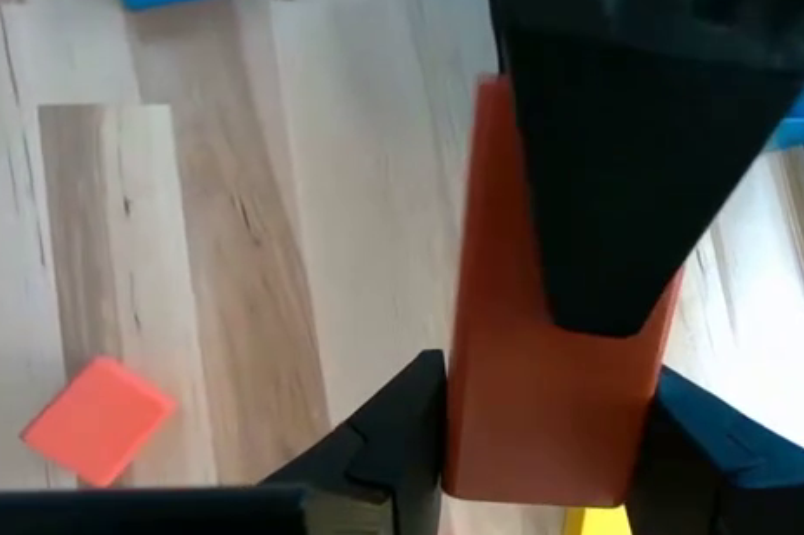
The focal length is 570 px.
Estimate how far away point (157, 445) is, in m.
0.206
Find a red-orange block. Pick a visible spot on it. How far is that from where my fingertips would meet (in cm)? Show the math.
Where the fingertips would meet: at (525, 369), depth ≈ 10.9 cm
Red-orange block: at (103, 417), depth ≈ 17.6 cm
Forward = object depth - fingertip depth = 17.6 - 10.9 = 6.7 cm
Right of the fingertips ≈ -12.6 cm
Down from the fingertips ≈ 2.7 cm
Distance = sqrt(forward^2 + right^2 + down^2) = sqrt(6.7^2 + (-12.6)^2 + 2.7^2) = 14.5 cm
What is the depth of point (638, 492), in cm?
8.2
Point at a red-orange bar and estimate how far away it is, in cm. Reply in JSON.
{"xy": [551, 386], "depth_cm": 7.8}
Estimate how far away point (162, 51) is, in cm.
22.8
